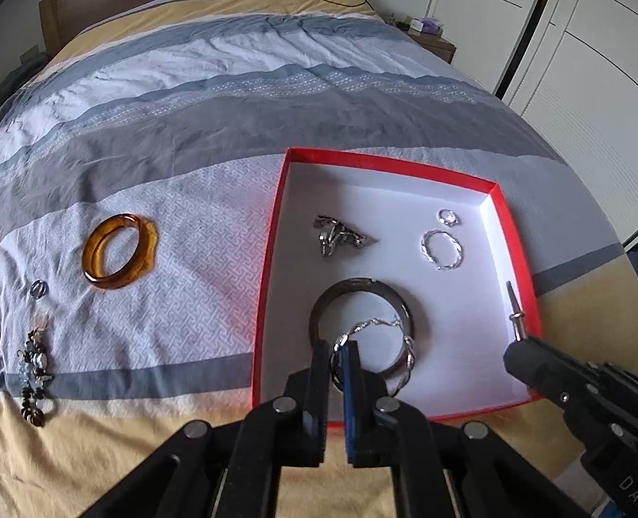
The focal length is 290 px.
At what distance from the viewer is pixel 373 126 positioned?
315 mm

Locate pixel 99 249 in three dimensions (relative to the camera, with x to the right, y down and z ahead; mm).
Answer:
(-206, -12, 211)

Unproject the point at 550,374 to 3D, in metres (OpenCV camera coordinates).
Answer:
(0.098, 0.048, 0.085)

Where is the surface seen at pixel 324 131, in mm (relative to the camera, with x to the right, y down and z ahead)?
(4, -144, 301)

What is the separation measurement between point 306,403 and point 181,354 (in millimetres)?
136

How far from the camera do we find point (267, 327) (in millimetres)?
187

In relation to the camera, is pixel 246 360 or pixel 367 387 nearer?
pixel 367 387

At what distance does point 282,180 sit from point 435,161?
18.2cm

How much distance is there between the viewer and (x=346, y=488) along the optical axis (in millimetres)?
134

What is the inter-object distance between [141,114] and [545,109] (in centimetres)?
138.4

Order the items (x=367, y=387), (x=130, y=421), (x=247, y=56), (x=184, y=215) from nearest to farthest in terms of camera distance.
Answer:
1. (x=367, y=387)
2. (x=130, y=421)
3. (x=184, y=215)
4. (x=247, y=56)

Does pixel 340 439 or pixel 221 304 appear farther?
pixel 221 304

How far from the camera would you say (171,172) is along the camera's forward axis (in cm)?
25.8

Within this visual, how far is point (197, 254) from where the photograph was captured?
0.214 metres

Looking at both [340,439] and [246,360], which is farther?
[246,360]

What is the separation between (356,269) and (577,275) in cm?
27.0

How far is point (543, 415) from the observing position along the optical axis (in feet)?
0.521

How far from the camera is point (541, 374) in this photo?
9.0 cm

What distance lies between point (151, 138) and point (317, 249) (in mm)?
260

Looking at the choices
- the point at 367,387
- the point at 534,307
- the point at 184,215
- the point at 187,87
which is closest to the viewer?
the point at 367,387

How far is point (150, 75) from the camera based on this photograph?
406 millimetres

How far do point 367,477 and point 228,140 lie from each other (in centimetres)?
32.8

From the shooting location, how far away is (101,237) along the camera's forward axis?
216 millimetres
